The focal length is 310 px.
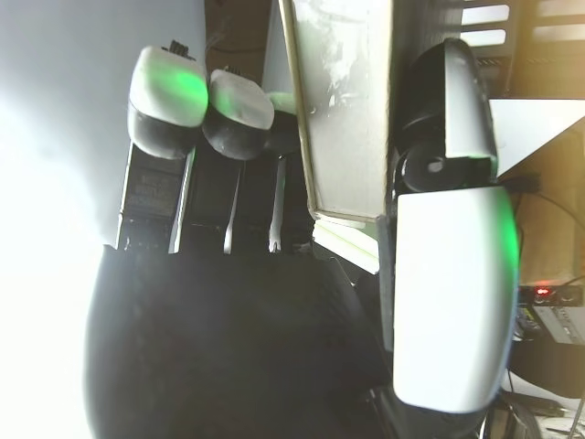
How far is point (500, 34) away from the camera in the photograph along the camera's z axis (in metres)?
0.31

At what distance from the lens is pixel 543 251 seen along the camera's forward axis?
0.70 metres

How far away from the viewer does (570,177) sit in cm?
75.5
